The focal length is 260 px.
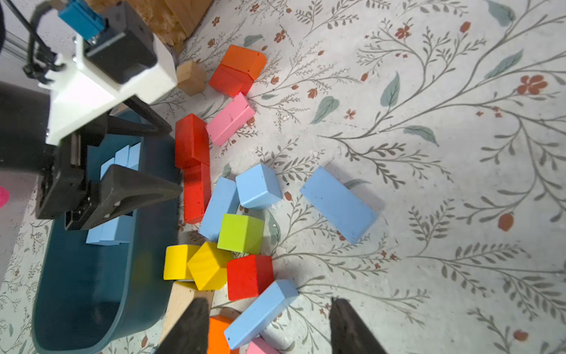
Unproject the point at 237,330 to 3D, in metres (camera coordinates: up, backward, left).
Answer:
(-0.113, -0.204, 0.036)

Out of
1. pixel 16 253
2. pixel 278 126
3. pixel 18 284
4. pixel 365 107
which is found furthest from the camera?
pixel 16 253

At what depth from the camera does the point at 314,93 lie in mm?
269

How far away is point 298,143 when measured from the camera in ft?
0.855

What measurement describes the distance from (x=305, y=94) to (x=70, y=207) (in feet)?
0.766

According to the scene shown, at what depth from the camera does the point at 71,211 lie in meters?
0.197

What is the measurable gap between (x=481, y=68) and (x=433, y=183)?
0.307 ft

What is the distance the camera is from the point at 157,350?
6.8cm

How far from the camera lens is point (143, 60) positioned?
0.511 ft

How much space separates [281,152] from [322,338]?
15.8 cm

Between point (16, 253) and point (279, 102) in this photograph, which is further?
point (16, 253)

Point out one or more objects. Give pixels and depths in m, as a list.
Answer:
- bar (260,313): 0.200 m
- dark teal tray (85,301): 0.310 m
- cube (259,186): 0.232 m

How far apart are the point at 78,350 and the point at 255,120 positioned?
26.6 cm

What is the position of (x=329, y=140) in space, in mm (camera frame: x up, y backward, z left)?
(33, -246, -44)

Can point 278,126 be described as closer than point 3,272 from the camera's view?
Yes

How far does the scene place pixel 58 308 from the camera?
0.936 ft

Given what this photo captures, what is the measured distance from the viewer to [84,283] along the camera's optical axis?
31.5 centimetres

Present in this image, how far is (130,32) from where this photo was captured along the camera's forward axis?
0.144 m
